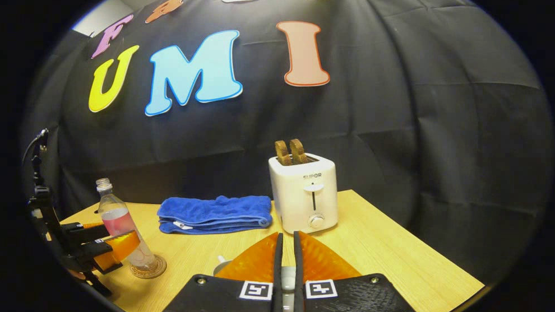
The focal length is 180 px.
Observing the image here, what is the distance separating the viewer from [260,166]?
0.542 m

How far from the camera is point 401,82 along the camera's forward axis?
1.399 feet

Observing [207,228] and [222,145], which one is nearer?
[207,228]

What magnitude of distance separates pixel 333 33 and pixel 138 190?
1.006 meters

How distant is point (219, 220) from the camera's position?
14.98 inches

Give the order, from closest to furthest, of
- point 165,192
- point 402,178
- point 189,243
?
point 189,243 → point 402,178 → point 165,192

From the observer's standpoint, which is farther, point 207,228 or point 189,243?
point 207,228

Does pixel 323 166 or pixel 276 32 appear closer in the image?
pixel 323 166

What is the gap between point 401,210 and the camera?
0.460 m

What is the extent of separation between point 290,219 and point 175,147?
42.0 cm

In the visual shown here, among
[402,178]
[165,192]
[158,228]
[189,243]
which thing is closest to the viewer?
[189,243]

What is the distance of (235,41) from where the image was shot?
1.572 feet

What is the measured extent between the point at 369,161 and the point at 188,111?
0.606m

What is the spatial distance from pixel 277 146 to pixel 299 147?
0.057 metres

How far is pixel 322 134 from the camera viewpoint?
1.822 feet

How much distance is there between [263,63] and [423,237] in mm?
796

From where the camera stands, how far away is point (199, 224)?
0.371 meters

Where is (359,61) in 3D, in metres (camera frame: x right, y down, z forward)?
(0.291, -0.389, 0.514)

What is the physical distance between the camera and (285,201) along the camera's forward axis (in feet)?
1.100

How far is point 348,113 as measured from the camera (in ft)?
1.811

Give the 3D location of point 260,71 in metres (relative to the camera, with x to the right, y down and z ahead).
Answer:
(-0.056, -0.298, 0.503)

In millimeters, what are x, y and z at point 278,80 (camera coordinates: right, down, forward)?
(0, -267, 516)

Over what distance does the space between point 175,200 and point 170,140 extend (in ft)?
0.700
